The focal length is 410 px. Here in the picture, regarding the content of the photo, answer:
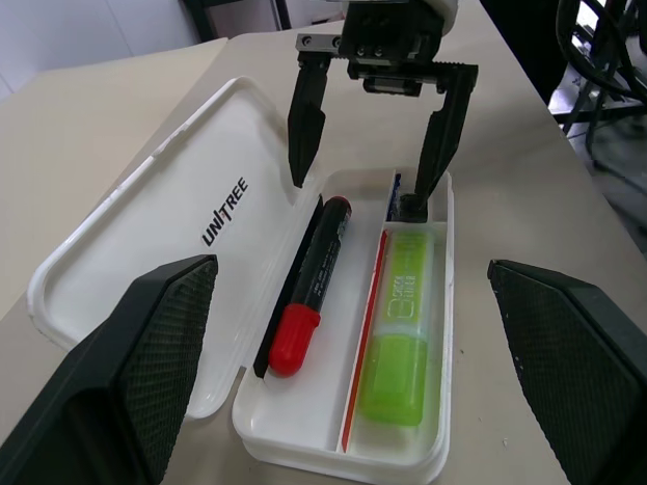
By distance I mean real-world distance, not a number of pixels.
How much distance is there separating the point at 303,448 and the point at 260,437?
2.2 centimetres

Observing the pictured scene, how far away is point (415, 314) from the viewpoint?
7.76 inches

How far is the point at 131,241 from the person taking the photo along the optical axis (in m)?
0.17

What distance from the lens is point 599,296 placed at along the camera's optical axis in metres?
0.07

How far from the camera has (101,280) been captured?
0.15 m

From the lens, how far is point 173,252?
18.2 centimetres

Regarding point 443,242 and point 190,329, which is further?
point 443,242

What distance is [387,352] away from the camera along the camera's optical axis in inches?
7.18

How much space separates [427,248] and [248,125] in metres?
0.13

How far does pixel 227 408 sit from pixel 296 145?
0.496 ft

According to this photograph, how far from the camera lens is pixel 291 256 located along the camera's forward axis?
0.25 m

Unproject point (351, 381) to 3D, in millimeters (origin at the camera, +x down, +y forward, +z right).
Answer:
(64, 188, 13)

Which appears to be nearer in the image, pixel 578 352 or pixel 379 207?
pixel 578 352

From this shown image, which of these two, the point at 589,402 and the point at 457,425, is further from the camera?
the point at 457,425

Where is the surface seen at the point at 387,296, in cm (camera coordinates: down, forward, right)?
(2.7, 20.7, 3.2)

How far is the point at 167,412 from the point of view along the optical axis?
0.07 metres

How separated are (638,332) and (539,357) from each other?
1.8 centimetres
